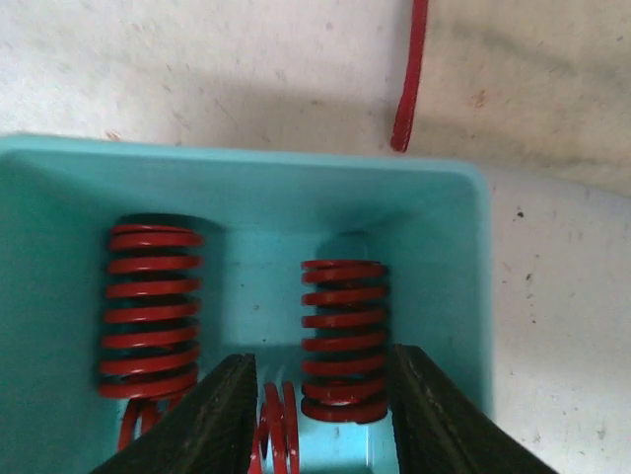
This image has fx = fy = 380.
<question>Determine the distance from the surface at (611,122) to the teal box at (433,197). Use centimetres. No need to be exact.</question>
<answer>12 centimeters</answer>
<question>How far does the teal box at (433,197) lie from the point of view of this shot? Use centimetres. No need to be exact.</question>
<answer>10 centimeters</answer>
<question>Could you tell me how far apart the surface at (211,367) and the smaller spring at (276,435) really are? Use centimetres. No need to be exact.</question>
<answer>4 centimeters</answer>
